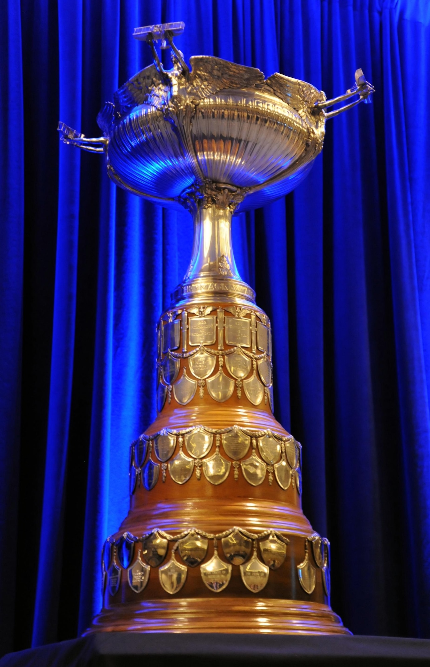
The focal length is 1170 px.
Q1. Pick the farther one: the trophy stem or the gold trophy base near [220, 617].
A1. trophy stem

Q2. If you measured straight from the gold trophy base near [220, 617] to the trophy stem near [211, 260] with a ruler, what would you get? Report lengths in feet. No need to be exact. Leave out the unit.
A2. 2

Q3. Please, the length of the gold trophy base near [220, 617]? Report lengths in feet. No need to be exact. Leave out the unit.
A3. 1

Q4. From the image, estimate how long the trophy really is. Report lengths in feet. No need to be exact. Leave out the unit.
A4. 3

